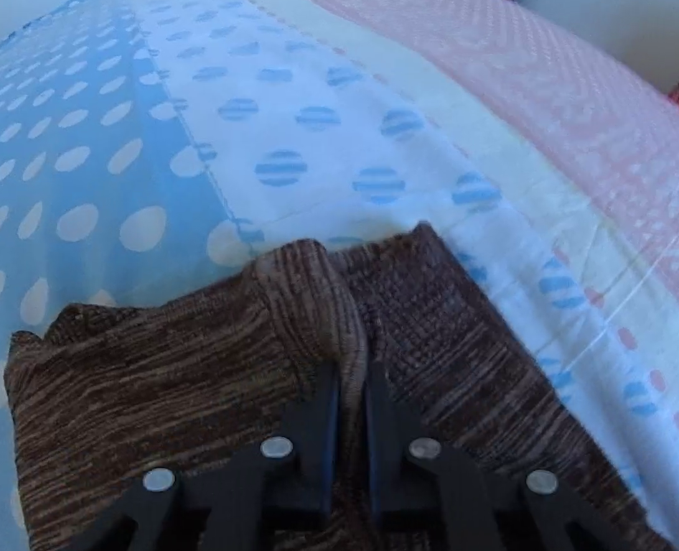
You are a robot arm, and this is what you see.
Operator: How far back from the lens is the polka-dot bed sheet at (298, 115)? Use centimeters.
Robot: 24.8 centimeters
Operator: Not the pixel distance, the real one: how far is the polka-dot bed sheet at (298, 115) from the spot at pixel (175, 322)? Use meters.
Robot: 0.168 meters
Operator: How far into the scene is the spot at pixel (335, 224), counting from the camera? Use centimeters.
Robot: 20.0 centimeters
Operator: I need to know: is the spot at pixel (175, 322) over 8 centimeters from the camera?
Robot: yes
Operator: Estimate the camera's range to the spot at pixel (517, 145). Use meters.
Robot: 0.246 meters
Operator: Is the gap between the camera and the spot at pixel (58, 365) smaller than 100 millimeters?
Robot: no
